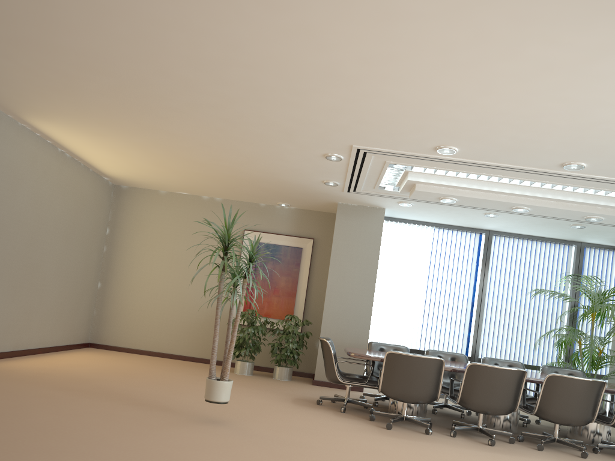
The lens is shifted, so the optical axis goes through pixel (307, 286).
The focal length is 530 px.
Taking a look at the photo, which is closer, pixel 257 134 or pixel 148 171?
pixel 257 134

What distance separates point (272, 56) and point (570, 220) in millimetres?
5675

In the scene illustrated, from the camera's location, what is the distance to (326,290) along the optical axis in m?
8.71

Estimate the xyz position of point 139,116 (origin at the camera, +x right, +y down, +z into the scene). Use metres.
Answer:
(-1.87, -1.89, 5.87)

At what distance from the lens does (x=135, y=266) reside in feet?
32.0

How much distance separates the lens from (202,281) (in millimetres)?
9702

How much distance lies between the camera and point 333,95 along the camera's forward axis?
4.63m

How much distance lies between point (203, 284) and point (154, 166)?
97.2 inches

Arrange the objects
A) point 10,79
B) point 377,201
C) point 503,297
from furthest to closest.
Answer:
point 503,297, point 377,201, point 10,79

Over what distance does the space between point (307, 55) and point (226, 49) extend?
64 centimetres

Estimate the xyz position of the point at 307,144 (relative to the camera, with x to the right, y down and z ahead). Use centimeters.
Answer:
(0, -163, 604)

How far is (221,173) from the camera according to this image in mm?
7932

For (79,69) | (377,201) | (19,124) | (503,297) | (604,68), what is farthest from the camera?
(503,297)

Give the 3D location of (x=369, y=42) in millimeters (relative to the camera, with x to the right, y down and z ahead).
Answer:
(432, -1697, 3683)

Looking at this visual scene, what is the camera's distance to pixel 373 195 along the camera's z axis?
26.0ft

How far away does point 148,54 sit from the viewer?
4317 millimetres

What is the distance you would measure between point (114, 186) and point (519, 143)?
24.1 ft

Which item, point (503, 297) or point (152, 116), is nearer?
point (152, 116)

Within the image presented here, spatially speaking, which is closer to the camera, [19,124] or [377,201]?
[19,124]

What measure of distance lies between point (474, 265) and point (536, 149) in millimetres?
4366

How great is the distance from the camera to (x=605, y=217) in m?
6.76

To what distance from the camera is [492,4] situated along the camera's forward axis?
308 centimetres

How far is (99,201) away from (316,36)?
6738 millimetres
